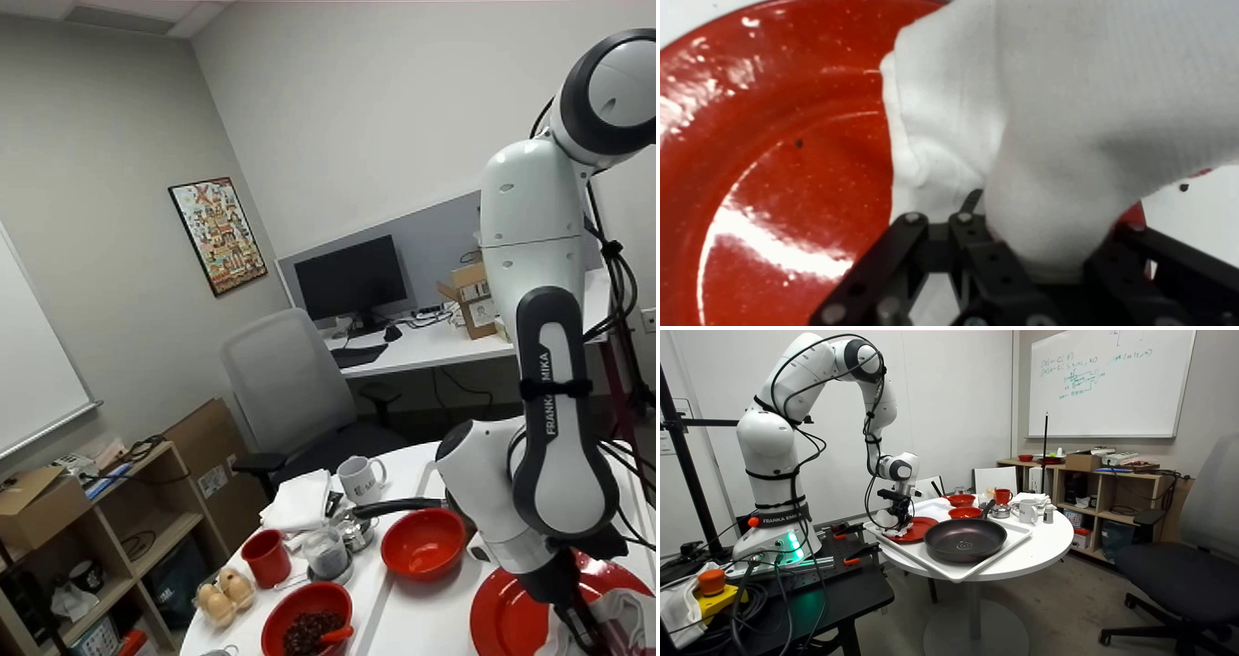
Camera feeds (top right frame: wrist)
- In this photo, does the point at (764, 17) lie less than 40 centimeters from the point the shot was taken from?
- yes
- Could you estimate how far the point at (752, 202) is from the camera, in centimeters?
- around 15.5 centimeters
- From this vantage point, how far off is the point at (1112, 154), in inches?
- around 3.6 inches
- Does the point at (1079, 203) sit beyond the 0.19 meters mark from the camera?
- no
